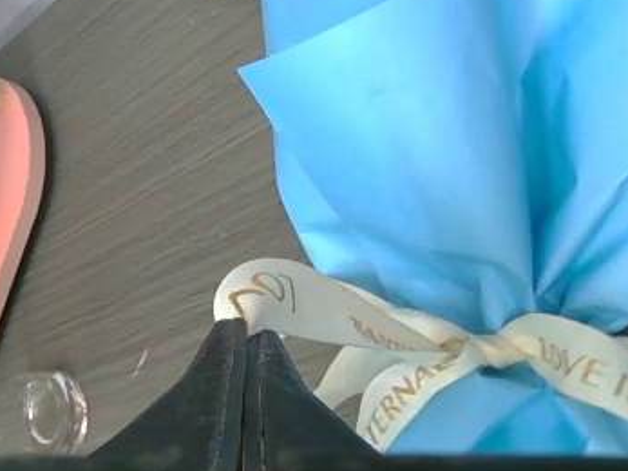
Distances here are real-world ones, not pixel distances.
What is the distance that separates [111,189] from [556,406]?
36.9cm

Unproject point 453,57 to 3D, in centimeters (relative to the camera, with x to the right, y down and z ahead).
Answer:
(4.6, -5.9, 24.3)

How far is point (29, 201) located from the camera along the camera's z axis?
545mm

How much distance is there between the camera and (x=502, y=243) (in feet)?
0.855

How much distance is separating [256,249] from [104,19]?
0.253 m

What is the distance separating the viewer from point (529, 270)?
10.40 inches

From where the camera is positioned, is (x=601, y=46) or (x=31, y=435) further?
(x=31, y=435)

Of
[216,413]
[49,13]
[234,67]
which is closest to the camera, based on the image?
[216,413]

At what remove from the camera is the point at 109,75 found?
0.541 m

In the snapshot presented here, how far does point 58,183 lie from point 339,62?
37.9cm

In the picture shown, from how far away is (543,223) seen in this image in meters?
0.272

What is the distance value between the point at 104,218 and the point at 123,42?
136 millimetres

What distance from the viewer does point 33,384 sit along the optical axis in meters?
0.518

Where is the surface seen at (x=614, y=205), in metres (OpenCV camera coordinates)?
(0.105, -0.010, 0.256)

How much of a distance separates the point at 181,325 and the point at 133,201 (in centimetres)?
10.4

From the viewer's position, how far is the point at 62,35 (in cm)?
58.6

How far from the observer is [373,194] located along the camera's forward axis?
26.8 centimetres

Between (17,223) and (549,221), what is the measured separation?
42.1 centimetres

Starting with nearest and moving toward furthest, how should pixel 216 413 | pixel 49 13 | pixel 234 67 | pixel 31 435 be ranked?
pixel 216 413
pixel 234 67
pixel 31 435
pixel 49 13

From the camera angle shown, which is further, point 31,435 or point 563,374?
point 31,435

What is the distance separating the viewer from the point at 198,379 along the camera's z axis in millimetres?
108

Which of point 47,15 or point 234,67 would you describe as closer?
point 234,67

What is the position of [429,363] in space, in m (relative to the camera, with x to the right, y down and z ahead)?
(0.042, 0.047, 0.261)
